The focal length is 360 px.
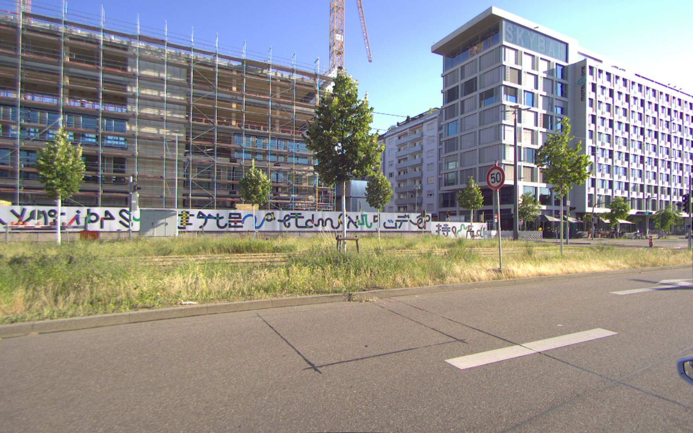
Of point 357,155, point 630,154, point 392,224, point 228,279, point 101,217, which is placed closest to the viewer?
point 228,279

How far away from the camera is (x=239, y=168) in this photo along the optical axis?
4306 cm

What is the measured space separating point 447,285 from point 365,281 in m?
1.78

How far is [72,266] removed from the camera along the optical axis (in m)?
6.72

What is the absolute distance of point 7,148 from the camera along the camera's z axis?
33.4 meters

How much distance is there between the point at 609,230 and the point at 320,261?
69.7m

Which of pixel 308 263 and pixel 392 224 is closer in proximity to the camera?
pixel 308 263

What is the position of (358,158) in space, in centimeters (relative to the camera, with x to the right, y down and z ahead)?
(26, -163, 1002)

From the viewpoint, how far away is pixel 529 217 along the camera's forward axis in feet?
183

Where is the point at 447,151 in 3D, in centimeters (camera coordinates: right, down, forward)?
(1880, -1245, 6780)

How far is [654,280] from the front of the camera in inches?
363

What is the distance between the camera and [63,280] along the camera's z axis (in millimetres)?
6194

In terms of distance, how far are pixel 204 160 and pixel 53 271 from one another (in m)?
36.9

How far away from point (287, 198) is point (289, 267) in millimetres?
36741

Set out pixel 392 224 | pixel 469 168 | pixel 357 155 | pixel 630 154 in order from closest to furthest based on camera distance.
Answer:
pixel 357 155 < pixel 392 224 < pixel 469 168 < pixel 630 154

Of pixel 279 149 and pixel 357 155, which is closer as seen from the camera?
pixel 357 155

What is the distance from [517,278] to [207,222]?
3163cm

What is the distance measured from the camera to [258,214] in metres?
36.3

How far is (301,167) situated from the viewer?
45.3m

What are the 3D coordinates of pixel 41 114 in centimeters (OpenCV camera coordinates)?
(-2985, -972, 3450)

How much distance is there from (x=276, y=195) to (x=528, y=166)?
43.1 meters

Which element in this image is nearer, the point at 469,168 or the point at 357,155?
the point at 357,155

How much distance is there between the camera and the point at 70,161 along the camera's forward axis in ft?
63.1
